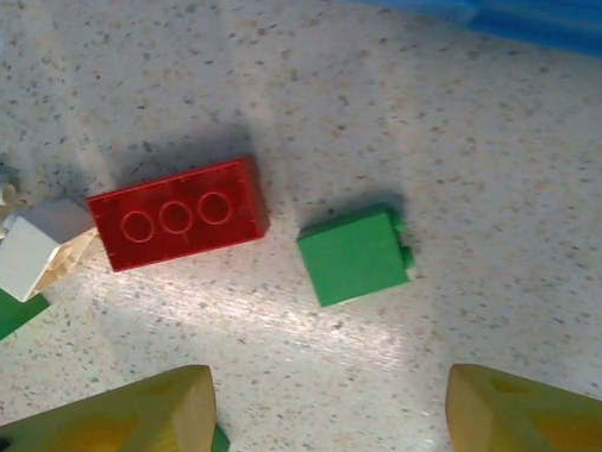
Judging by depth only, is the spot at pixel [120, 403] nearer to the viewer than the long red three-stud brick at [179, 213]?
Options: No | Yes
Yes
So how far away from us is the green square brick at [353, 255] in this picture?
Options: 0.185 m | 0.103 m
0.185 m
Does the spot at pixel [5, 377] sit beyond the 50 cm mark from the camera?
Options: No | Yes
No
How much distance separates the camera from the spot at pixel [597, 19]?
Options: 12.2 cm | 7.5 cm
12.2 cm
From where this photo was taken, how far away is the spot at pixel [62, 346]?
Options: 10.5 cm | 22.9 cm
22.9 cm
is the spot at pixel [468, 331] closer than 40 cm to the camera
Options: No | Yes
Yes
